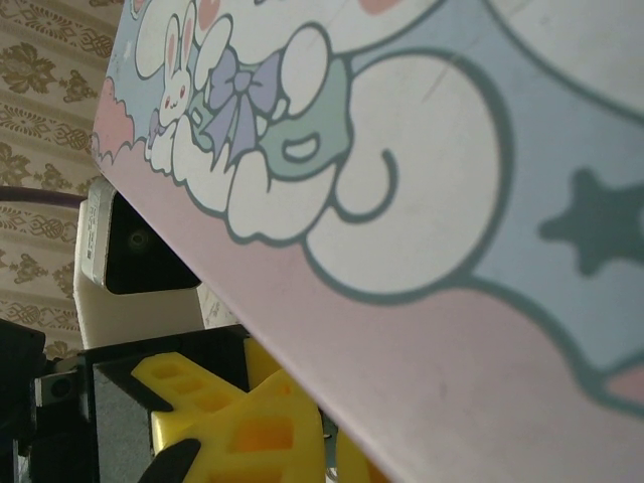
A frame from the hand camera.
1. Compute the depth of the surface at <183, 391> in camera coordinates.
Somewhere near 10.5 centimeters.
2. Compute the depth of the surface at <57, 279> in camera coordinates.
Somewhere near 61.0 centimeters.
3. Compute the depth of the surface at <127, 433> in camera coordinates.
Somewhere near 9.9 centimeters.
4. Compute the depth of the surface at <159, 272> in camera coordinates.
Somewhere near 15.3 centimeters.
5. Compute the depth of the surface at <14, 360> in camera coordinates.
Somewhere near 17.2 centimeters.
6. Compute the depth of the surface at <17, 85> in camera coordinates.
Somewhere near 54.5 centimeters.
